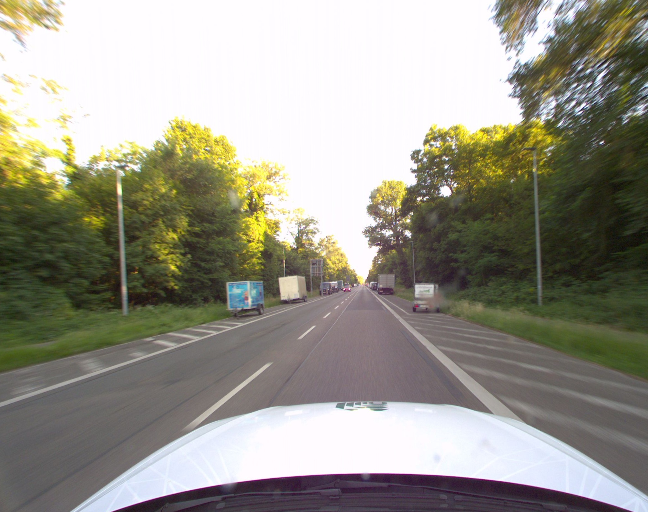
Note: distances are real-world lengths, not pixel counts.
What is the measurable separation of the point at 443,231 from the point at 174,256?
92.3 ft

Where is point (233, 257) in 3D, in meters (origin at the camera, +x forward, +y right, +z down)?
(31.25, -8.41, 0.25)

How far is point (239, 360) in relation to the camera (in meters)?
7.00

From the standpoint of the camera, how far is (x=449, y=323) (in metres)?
11.8

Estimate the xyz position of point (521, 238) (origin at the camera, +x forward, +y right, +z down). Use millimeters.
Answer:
(19665, 13163, -1163)

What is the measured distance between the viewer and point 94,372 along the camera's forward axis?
6996mm

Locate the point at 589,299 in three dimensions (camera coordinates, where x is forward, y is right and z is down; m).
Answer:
(11.79, 11.05, 1.73)

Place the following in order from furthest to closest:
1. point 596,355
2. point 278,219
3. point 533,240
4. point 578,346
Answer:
1. point 278,219
2. point 533,240
3. point 578,346
4. point 596,355

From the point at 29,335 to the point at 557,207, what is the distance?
2399 centimetres

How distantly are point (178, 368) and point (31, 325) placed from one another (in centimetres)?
1057

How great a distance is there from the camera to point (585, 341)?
20.5ft

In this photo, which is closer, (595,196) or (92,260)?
(595,196)

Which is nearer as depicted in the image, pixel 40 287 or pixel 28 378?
pixel 28 378

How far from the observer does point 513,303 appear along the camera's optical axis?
661 inches

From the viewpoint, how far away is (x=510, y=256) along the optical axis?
21517 millimetres

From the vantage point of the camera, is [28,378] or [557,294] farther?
[557,294]

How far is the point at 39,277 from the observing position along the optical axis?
16.9 m

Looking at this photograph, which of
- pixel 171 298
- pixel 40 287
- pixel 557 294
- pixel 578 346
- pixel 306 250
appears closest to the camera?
pixel 578 346

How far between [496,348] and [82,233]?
20499mm

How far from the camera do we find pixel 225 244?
28759 millimetres

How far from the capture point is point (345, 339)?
8.85 m

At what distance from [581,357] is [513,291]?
14.5m

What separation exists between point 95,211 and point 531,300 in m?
29.8
